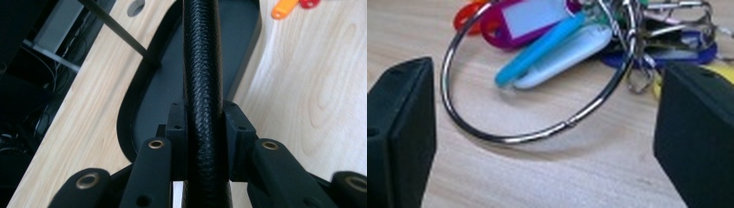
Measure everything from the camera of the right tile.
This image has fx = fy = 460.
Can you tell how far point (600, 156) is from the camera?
about 16.8 cm

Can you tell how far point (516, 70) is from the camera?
about 18.9 cm

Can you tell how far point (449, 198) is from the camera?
about 16.7 cm

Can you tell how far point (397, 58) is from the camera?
about 22.5 cm

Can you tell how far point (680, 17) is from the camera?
about 20.8 cm

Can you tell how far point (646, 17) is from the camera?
about 18.5 cm

